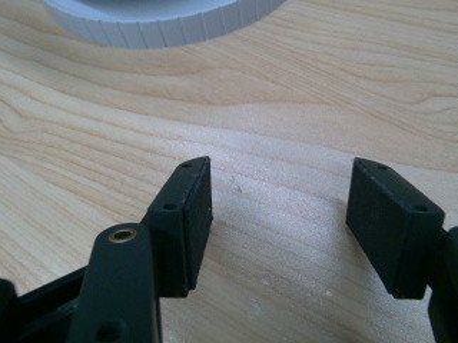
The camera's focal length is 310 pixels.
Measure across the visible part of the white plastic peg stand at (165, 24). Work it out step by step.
Real span: about 10.5 cm
Edges: (59, 24), (251, 24)
Apparent span = 251 - 59 = 192 px
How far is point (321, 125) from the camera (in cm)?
13.0
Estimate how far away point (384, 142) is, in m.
0.125
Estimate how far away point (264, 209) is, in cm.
11.3
